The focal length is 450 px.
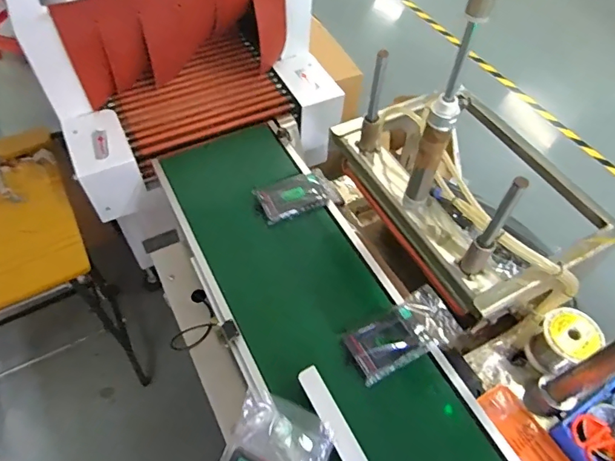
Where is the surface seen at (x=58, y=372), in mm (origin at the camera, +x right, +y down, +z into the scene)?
(-843, 480, 1508)

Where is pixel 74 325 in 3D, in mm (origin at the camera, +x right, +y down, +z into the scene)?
(-916, 374, 1751)

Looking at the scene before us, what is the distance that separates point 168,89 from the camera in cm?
109.8

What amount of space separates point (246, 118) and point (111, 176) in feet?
1.13

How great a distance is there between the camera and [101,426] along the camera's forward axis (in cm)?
158.2

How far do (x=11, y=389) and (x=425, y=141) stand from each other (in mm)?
1520

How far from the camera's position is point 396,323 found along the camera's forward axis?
29.42 inches

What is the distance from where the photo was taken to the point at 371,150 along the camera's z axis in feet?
2.40

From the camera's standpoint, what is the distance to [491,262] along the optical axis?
2.765ft

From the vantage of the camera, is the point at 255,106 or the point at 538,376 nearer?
the point at 538,376

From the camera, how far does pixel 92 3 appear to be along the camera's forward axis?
86.1cm

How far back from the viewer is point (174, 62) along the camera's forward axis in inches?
41.33

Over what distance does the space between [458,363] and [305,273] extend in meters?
0.32

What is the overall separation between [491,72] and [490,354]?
6.473 ft

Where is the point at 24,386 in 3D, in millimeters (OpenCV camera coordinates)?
(-921, 508, 1451)

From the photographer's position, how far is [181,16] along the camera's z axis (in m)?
0.96

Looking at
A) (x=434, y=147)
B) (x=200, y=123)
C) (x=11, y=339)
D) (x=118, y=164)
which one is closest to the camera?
(x=434, y=147)

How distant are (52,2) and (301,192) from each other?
579 mm

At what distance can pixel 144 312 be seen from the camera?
5.231 feet

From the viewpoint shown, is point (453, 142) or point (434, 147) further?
point (453, 142)

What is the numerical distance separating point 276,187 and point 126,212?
0.40 m

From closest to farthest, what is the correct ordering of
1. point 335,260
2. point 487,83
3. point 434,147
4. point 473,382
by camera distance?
point 434,147
point 473,382
point 335,260
point 487,83

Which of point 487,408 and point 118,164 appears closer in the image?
point 487,408
